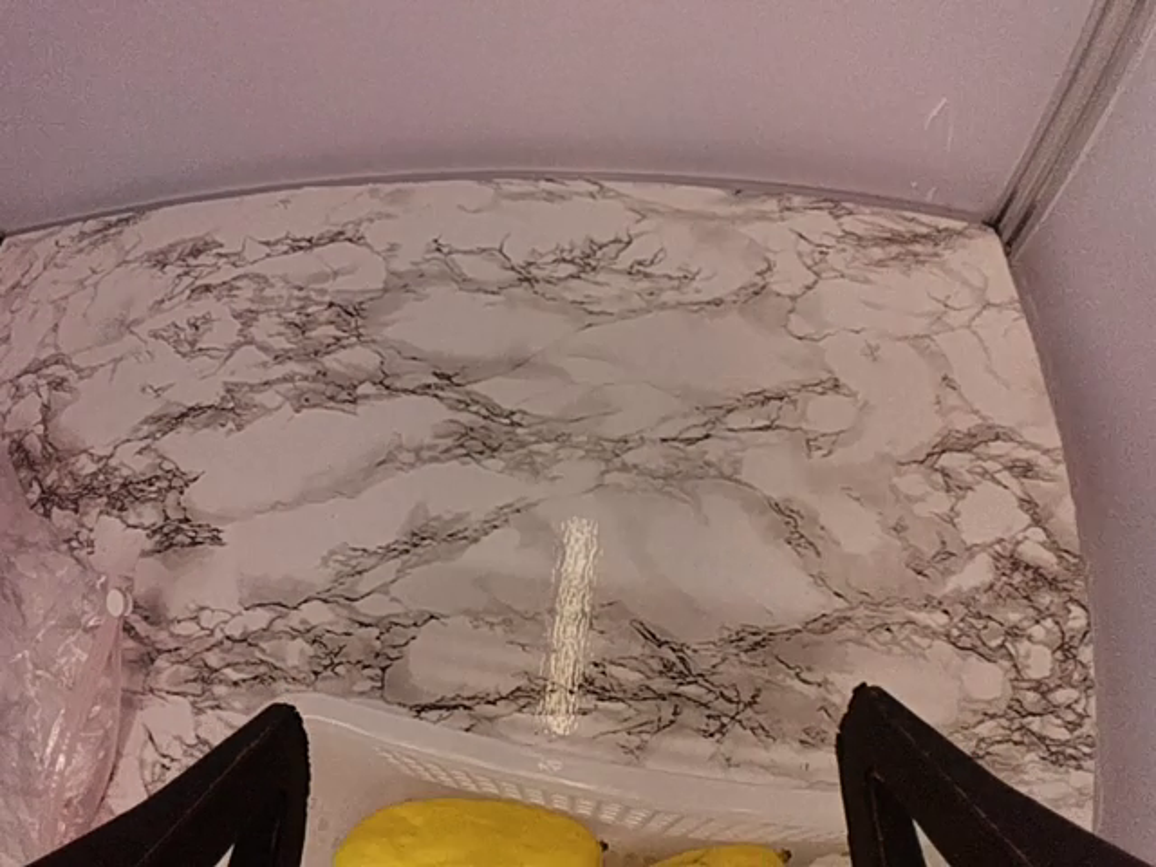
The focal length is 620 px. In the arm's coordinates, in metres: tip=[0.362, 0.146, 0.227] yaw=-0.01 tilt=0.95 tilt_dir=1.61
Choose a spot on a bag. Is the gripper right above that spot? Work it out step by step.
Bag: pixel (62, 613)
Where the gripper would land: (596, 737)
Offset right in the image ≈ -0.374 m
Offset up in the image ≈ 0.045 m
Image right, in the arm's axes = (cos(yaw), sin(yaw)) = (cos(-0.01), sin(-0.01)) = (1.000, -0.010)
Image up, in the arm's axes = (-sin(yaw), cos(yaw)) = (0.010, 1.000)
Move = offset right * image right + offset up * image up = -0.374 * (1.000, -0.010) + 0.045 * (0.010, 1.000) = (-0.374, 0.049) m
New position = tip + move = (0.362, 0.146) + (-0.374, 0.049) = (-0.012, 0.195) m
Distance to move = sqrt((-0.374)^2 + 0.049^2) = 0.377 m
Lined up (within 0.02 m)? 0.377 >= 0.02, so no
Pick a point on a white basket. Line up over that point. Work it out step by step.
White basket: pixel (374, 757)
Where the gripper would land: (596, 737)
Offset right in the image ≈ -0.114 m
Offset up in the image ≈ -0.015 m
Image right, in the arm's axes = (cos(yaw), sin(yaw)) = (cos(-0.01), sin(-0.01)) = (1.000, -0.010)
Image up, in the arm's axes = (-sin(yaw), cos(yaw)) = (0.010, 1.000)
Move = offset right * image right + offset up * image up = -0.114 * (1.000, -0.010) + (-0.015) * (0.010, 1.000) = (-0.114, -0.014) m
New position = tip + move = (0.362, 0.146) + (-0.114, -0.014) = (0.248, 0.132) m
Distance to move = sqrt((-0.114)^2 + (-0.014)^2) = 0.115 m
Lined up before the move (within 0.02 m)? 0.115 >= 0.02, so no
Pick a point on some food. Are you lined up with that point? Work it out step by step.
Food: pixel (447, 831)
Where the gripper would land: (596, 737)
Offset right in the image ≈ -0.065 m
Offset up in the image ≈ -0.045 m
Image right, in the arm's axes = (cos(yaw), sin(yaw)) = (cos(-0.01), sin(-0.01)) = (1.000, -0.010)
Image up, in the arm's axes = (-sin(yaw), cos(yaw)) = (0.010, 1.000)
Move = offset right * image right + offset up * image up = -0.065 * (1.000, -0.010) + (-0.045) * (0.010, 1.000) = (-0.065, -0.044) m
New position = tip + move = (0.362, 0.146) + (-0.065, -0.044) = (0.297, 0.102) m
Distance to move = sqrt((-0.065)^2 + (-0.044)^2) = 0.078 m
Lined up (within 0.02 m)? 0.078 >= 0.02, so no
